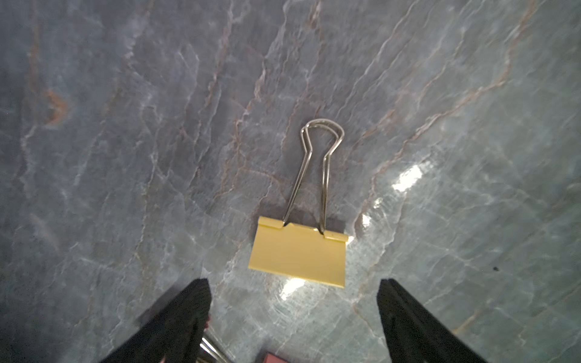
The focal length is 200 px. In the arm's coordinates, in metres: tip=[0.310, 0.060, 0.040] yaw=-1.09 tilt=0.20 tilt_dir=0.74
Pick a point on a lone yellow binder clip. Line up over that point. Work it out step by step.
Lone yellow binder clip: pixel (299, 251)
Where the gripper would land: (294, 276)
Offset right in the image: about 0.002 m
Offset up in the image: about 0.010 m
Image right, in the arm's axes = (cos(yaw), sin(yaw)) = (cos(-1.09), sin(-1.09)) = (0.462, -0.887)
Image up, in the arm's axes = (-sin(yaw), cos(yaw)) = (0.887, 0.462)
Move = offset right * image right + offset up * image up = 0.002 * (0.462, -0.887) + 0.010 * (0.887, 0.462) = (0.010, 0.003) m
Goal = tip + move = (0.310, 0.060) + (0.010, 0.003) = (0.320, 0.063) m
Length of the move = sqrt(0.010^2 + 0.003^2) = 0.010 m
Already lined up (within 0.02 m)? 0.010 < 0.02, so yes
